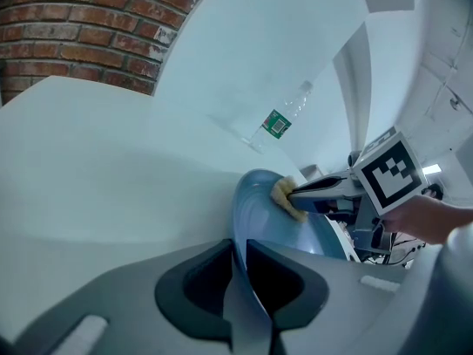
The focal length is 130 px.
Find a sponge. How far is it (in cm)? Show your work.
Pixel: (283, 194)
Edges: (279, 179), (293, 217)
Apparent size = √((293 − 279)² + (217 − 179)²) = 40 px
Physical size ≈ 7.2 cm
Distance = focal length × physical size ÷ apparent size = 130 × 7.2 ÷ 40 = 23.4 cm
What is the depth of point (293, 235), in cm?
18.6
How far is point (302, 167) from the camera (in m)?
1.43
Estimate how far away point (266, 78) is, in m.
0.31
